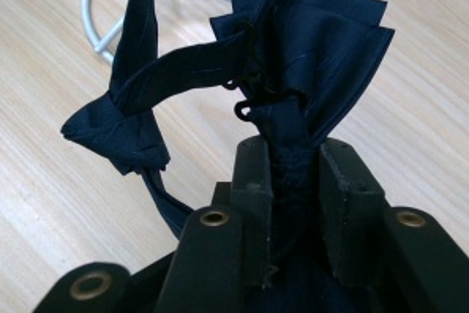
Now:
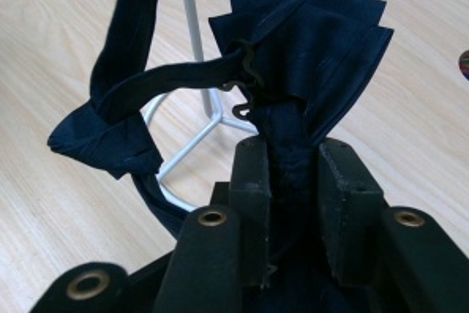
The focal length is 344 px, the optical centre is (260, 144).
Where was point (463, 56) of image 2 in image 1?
out of view
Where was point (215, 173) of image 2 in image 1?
[169, 41]
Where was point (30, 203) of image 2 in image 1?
out of view
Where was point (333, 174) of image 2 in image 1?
on the gripper
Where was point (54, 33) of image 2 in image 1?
out of view
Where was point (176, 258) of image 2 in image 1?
on the gripper
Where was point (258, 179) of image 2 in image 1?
on the gripper
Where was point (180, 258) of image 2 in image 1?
on the gripper
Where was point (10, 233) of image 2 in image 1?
out of view
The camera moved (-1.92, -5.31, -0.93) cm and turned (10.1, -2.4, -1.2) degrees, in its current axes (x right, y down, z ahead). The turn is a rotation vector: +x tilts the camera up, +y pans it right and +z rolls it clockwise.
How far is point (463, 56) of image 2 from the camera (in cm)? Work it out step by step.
Match in image 1: out of view, so can't triangulate
Depth ≈ 33.3 cm
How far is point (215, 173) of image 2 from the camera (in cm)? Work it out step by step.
Match in image 1: (169, 41)
Lens distortion: small
With the camera's turn undone = (169, 41) rotated by (-10.1, 2.4, 1.2) degrees = (189, 103)
Parallax in y = 103 - 173 = -70 px
Pixels from centre = 103 - 144 = -41 px
Depth = (focal length · move down - pixels from centre · move ahead) / parallax = (344 · (-5.31) - (-41) · (-0.93)) / (-70) = (-1826.64 - 38.13) / (-70) = -1864.77 / (-70) = 26.6 cm
